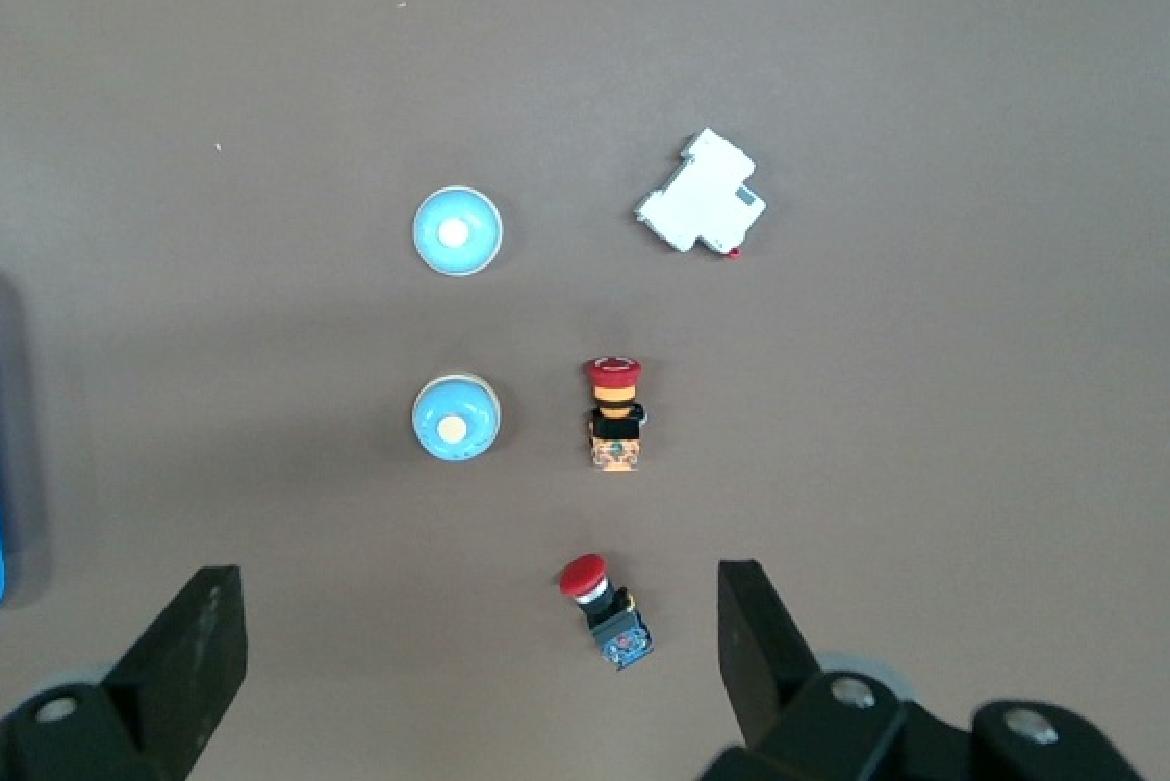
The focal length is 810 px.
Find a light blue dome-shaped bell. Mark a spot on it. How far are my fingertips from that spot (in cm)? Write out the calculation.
Where the fingertips would meet: pixel (480, 577), depth ≈ 16.4 cm
Light blue dome-shaped bell: pixel (456, 411), depth ≈ 56.6 cm
Ahead = object depth - fingertip depth = 56.6 - 16.4 = 40.2 cm
Right of the fingertips ≈ -4.3 cm
Down from the fingertips ≈ 2.9 cm
Straight-line distance = √(ahead² + right² + down²) = √(40.2² + (-4.3)² + 2.9²) = 40.5 cm
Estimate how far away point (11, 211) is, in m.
0.586
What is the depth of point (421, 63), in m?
0.576
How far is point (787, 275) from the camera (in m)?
0.590
